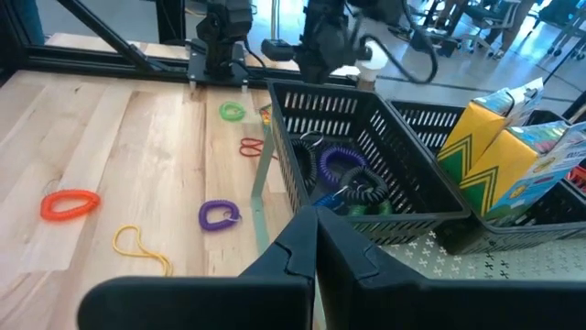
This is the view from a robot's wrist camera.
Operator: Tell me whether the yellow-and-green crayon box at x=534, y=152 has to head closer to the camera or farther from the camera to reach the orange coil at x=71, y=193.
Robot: farther
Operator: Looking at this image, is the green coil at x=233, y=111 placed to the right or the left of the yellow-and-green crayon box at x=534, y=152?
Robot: left
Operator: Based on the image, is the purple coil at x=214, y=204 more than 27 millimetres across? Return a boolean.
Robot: true
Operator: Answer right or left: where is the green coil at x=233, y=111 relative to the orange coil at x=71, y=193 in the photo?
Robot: right
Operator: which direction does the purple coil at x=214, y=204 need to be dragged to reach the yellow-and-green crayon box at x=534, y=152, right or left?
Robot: right
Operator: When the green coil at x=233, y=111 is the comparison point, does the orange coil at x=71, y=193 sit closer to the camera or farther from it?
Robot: closer
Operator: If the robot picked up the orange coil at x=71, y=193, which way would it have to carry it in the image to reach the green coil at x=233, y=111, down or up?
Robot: up
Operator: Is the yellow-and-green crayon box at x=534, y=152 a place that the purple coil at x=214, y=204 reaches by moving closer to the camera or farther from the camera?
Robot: closer
